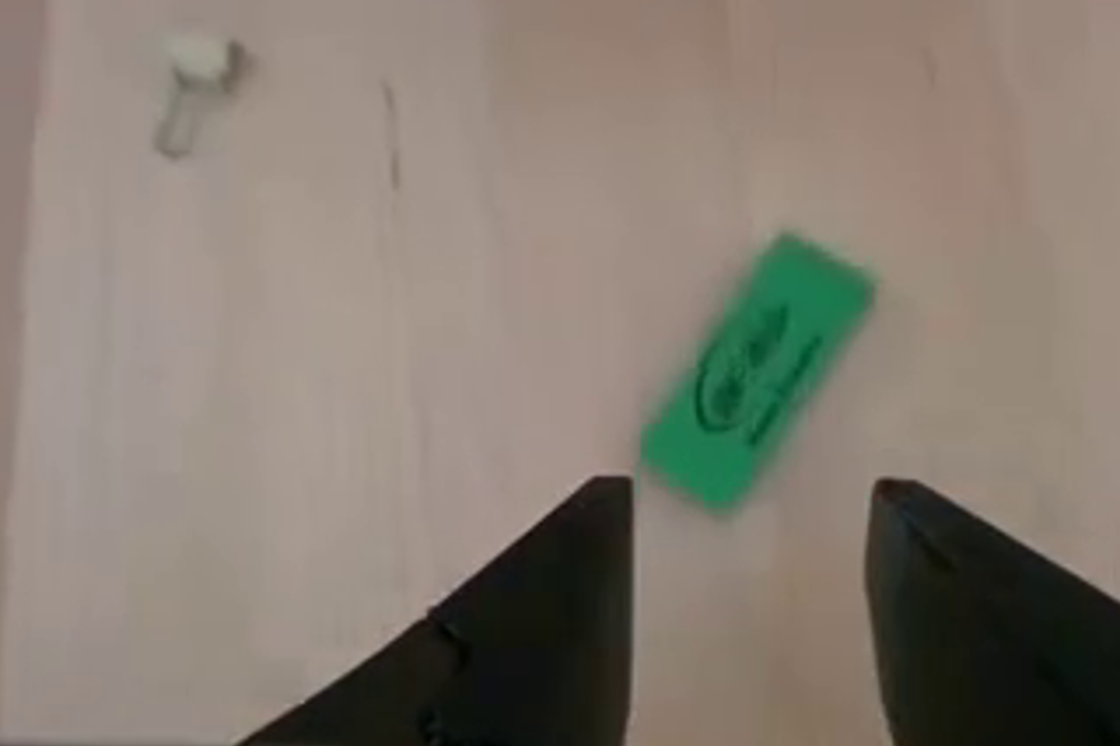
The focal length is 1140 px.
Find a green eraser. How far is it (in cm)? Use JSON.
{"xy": [754, 373], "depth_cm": 19.4}
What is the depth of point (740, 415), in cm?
19.2
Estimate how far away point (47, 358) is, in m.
0.214
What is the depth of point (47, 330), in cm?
21.6
